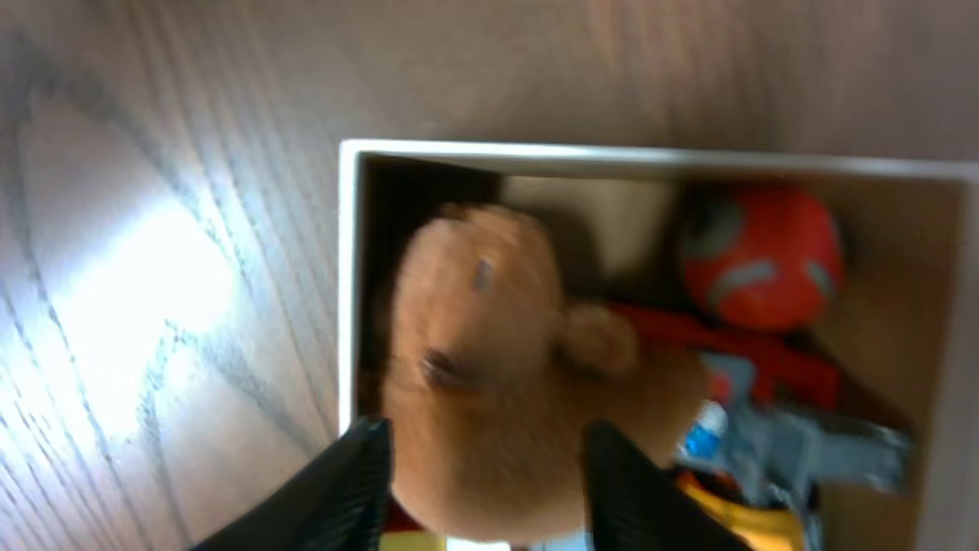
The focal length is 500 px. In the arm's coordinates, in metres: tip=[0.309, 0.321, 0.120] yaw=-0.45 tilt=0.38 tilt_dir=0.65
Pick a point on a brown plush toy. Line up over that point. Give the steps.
Brown plush toy: pixel (517, 365)
Spot straight below the gripper: (464, 403)
Error right in the picture ≈ 0.015 m
Error up in the picture ≈ 0.007 m
Picture right, in the arm's axes = (cos(yaw), sin(yaw)) = (cos(-0.45), sin(-0.45)) = (0.900, -0.435)
Picture up, in the arm's axes = (-sin(yaw), cos(yaw)) = (0.435, 0.900)
Move = error right × picture right + error up × picture up = 0.015 × (0.900, -0.435) + 0.007 × (0.435, 0.900) = (0.017, 0.000) m
Target = tip + move = (0.309, 0.321) + (0.017, 0.000) = (0.326, 0.321) m
Distance to move = √(0.017² + 0.000²) = 0.017 m
Already lined up (within 0.02 m)? 0.017 < 0.02, so yes
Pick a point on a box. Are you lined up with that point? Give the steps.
Box: pixel (895, 329)
Spot straight below the gripper: (464, 403)
Error right in the picture ≈ 0.149 m
Error up in the picture ≈ 0.009 m
Picture right, in the arm's axes = (cos(yaw), sin(yaw)) = (cos(-0.45), sin(-0.45)) = (0.900, -0.435)
Picture up, in the arm's axes = (-sin(yaw), cos(yaw)) = (0.435, 0.900)
Move = error right × picture right + error up × picture up = 0.149 × (0.900, -0.435) + 0.009 × (0.435, 0.900) = (0.138, -0.057) m
Target = tip + move = (0.309, 0.321) + (0.138, -0.057) = (0.447, 0.264) m
Distance to move = √(0.138² + (-0.057)²) = 0.149 m
Lined up (within 0.02 m)? 0.149 ≥ 0.02, so no
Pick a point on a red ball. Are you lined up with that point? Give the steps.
Red ball: pixel (759, 245)
Spot straight below the gripper: (464, 403)
Error right in the picture ≈ 0.110 m
Error up in the picture ≈ 0.037 m
Picture right, in the arm's axes = (cos(yaw), sin(yaw)) = (cos(-0.45), sin(-0.45)) = (0.900, -0.435)
Picture up, in the arm's axes = (-sin(yaw), cos(yaw)) = (0.435, 0.900)
Move = error right × picture right + error up × picture up = 0.110 × (0.900, -0.435) + 0.037 × (0.435, 0.900) = (0.115, -0.015) m
Target = tip + move = (0.309, 0.321) + (0.115, -0.015) = (0.424, 0.306) m
Distance to move = √(0.115² + (-0.015)²) = 0.116 m
Lined up (within 0.02 m)? 0.116 ≥ 0.02, so no
